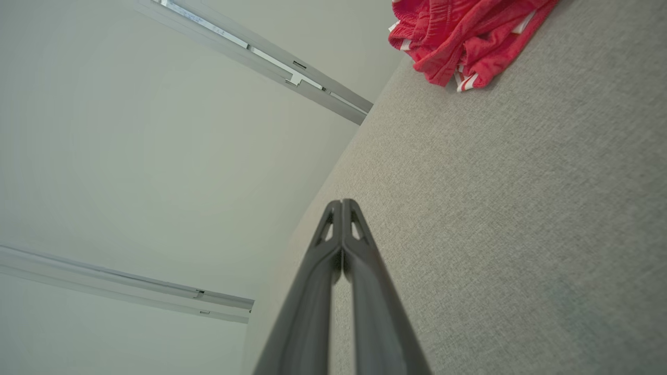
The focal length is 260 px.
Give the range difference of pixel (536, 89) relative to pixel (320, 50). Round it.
-47 centimeters
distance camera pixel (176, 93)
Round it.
66 centimeters
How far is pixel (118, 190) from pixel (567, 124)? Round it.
105 centimeters
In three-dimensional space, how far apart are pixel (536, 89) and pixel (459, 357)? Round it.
18 centimeters
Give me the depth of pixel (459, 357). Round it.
16 centimeters
